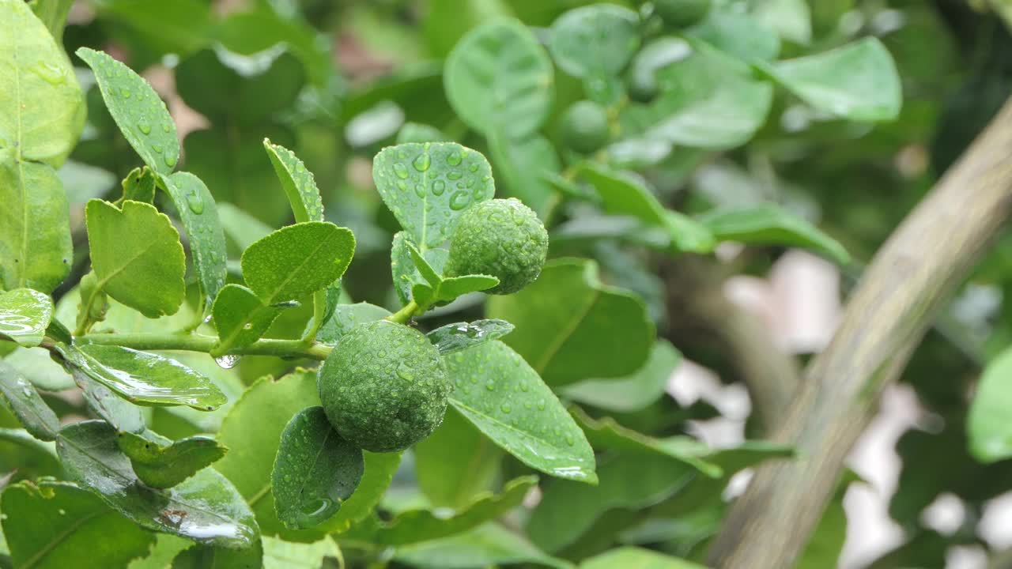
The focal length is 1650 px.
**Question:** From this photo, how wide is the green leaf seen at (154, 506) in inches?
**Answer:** 1.0 in or so.

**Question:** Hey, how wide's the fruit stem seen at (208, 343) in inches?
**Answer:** roughly 0.2 in

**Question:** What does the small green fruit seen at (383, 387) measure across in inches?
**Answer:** I'd put it at 1.4 in.

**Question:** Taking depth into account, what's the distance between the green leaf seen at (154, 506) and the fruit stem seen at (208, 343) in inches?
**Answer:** It comes to 2.1 in.

